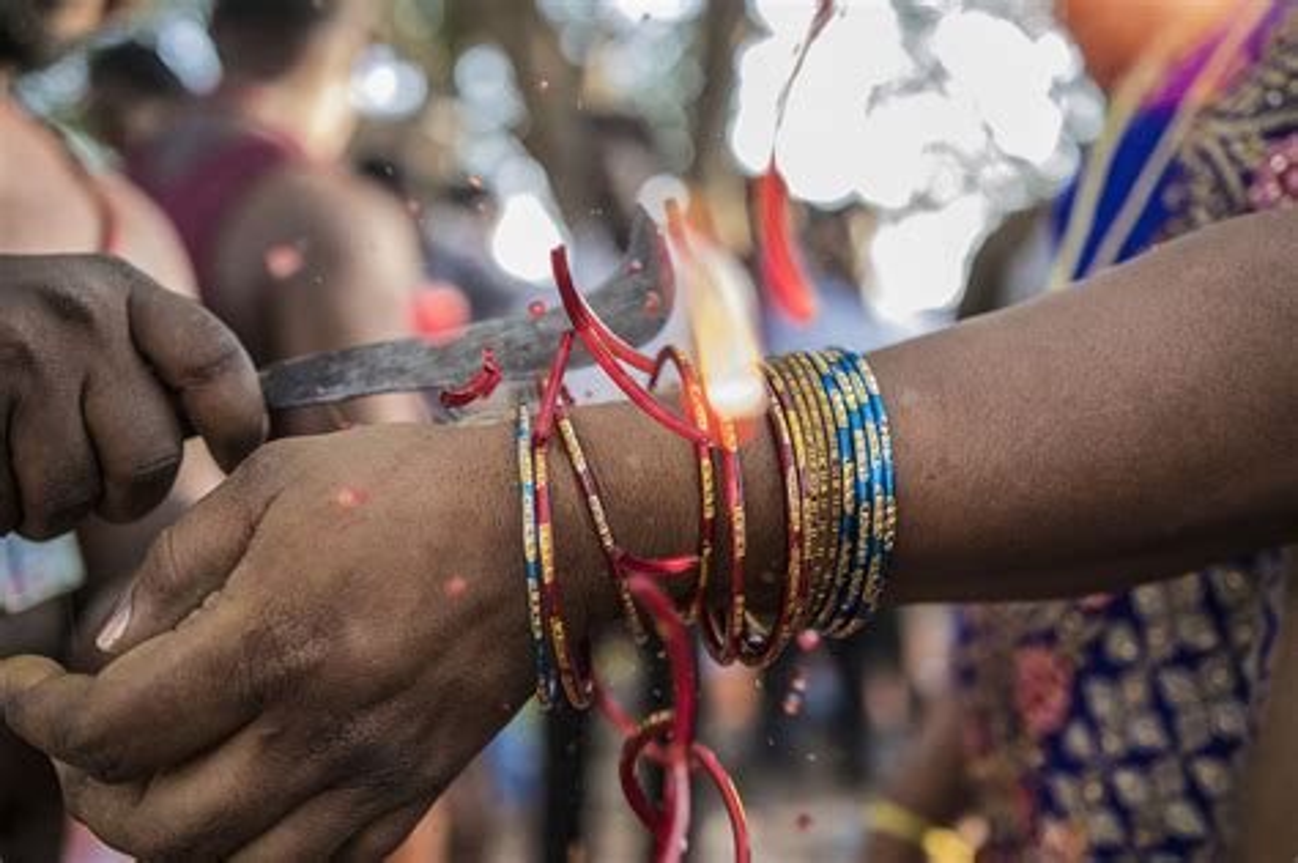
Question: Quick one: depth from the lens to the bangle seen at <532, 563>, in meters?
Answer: 0.430 meters

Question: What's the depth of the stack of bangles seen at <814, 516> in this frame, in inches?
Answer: 17.6 inches

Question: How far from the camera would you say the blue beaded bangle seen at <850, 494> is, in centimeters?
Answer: 44.7 centimeters

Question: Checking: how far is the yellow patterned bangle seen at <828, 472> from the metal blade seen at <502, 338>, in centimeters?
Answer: 8.9 centimeters

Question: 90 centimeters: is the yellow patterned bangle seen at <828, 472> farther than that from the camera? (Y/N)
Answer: N

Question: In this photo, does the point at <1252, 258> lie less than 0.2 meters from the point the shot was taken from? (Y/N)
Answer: N

